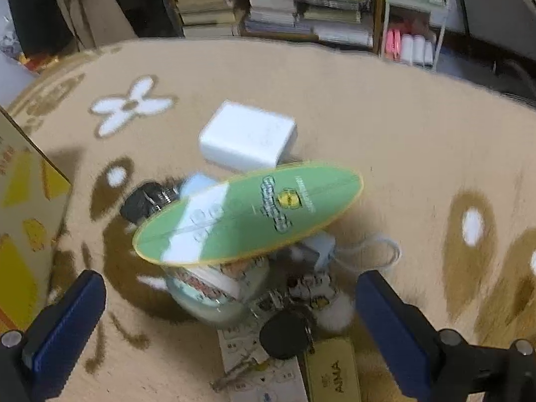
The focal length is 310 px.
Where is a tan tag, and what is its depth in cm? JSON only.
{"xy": [332, 378], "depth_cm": 14.5}
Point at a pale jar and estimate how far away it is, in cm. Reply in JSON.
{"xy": [216, 292], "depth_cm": 15.7}
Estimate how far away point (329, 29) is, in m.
0.861
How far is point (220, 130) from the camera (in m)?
0.232
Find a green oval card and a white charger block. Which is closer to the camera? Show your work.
Green oval card: pixel (251, 213), depth ~ 18.0 cm
White charger block: pixel (247, 137), depth ~ 22.6 cm
Comparison: 18.0 < 22.6
Closer: green oval card
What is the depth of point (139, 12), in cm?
97.4
